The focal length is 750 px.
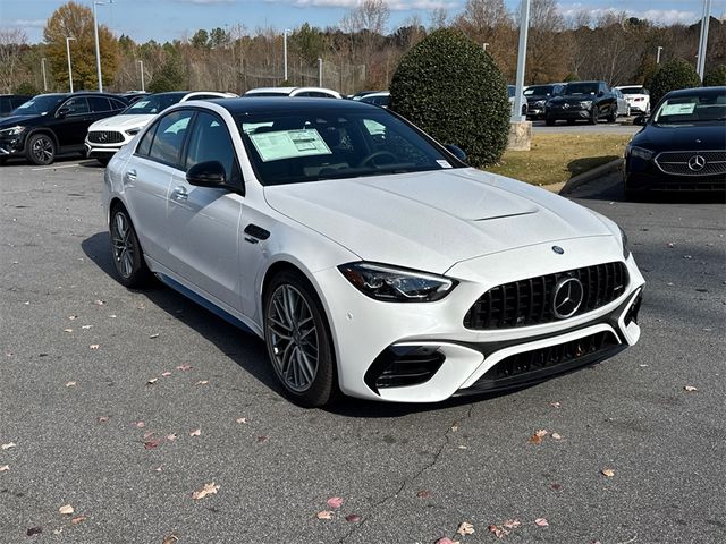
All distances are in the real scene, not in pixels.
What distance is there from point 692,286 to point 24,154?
15.4 meters

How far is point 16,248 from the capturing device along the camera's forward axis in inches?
321

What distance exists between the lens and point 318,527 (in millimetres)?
2953

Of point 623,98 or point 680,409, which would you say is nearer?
point 680,409

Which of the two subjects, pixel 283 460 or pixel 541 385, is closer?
pixel 283 460

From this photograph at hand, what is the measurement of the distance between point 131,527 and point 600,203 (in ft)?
28.7

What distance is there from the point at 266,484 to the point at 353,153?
7.94 feet

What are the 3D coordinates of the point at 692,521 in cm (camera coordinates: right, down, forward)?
(129, 98, 295)

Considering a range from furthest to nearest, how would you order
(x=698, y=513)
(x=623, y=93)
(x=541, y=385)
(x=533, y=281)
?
(x=623, y=93)
(x=541, y=385)
(x=533, y=281)
(x=698, y=513)

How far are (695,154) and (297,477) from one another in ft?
26.1

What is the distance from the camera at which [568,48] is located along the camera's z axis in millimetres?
56656

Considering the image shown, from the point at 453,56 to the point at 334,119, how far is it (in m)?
7.66

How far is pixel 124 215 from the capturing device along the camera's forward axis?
6.38 metres

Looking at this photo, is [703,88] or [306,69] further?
[306,69]

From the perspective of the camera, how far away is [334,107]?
5.36 m

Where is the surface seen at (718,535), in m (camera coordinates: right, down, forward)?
(1.35, 1.00, 2.87)

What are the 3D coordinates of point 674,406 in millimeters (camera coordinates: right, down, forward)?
(1649, 712, 3988)

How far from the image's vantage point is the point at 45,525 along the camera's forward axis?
9.86 ft

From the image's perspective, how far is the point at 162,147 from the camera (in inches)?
231

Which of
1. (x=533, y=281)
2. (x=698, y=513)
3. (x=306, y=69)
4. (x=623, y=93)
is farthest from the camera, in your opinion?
(x=306, y=69)

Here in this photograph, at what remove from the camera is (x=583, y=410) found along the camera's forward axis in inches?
155

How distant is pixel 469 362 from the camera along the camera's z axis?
11.5ft

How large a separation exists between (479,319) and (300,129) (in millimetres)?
2088
